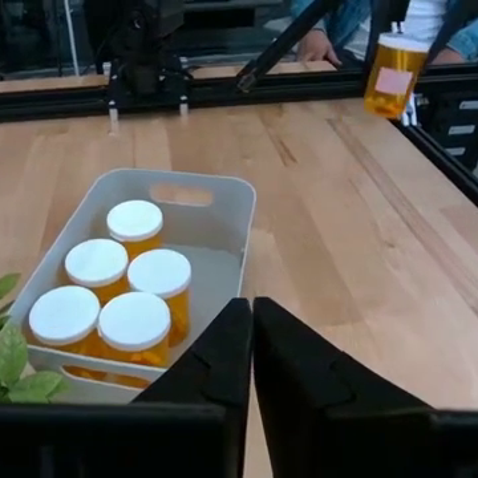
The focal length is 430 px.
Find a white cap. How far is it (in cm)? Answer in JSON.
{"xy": [136, 312], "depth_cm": 25.6}
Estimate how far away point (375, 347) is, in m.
0.310
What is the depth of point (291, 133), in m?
0.573
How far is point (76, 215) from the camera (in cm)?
31.8
